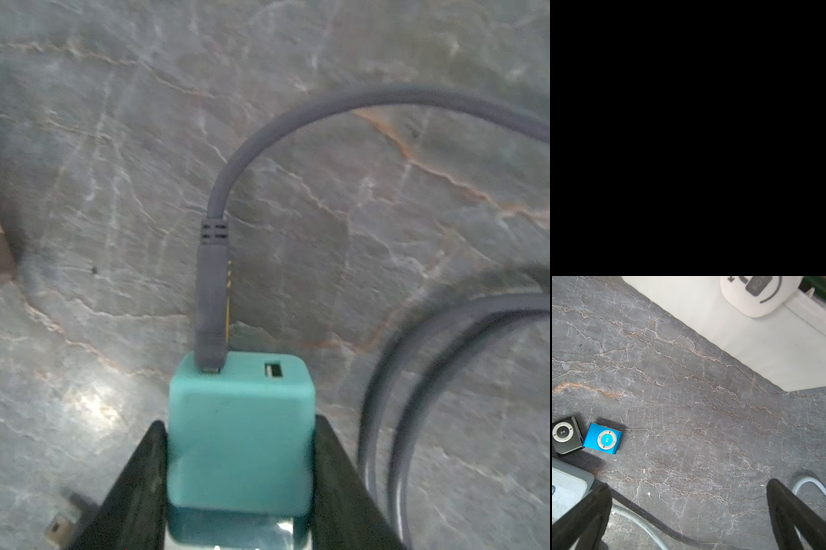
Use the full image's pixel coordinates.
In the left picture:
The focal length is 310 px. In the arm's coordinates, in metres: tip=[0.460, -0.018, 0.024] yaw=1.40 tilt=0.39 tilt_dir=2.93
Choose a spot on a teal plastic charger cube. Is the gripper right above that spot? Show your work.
Teal plastic charger cube: pixel (242, 428)
Going straight down, the gripper lands at: (234, 440)
Offset right in the picture ≈ 0.002 m
Offset up in the picture ≈ 0.013 m
Picture right, in the arm's axes = (cos(yaw), sin(yaw)) = (cos(1.40), sin(1.40)) = (0.170, 0.985)
Picture up, in the arm's axes = (-sin(yaw), cos(yaw)) = (-0.985, 0.170)
Move = offset right × picture right + offset up × picture up = 0.002 × (0.170, 0.985) + 0.013 × (-0.985, 0.170) = (-0.012, 0.004) m
Target = tip + move = (0.460, -0.018) + (-0.012, 0.004) = (0.448, -0.014) m
Distance to move = √((-0.012)² + 0.004²) = 0.013 m
Lined up (within 0.02 m)? 0.013 < 0.02, so yes
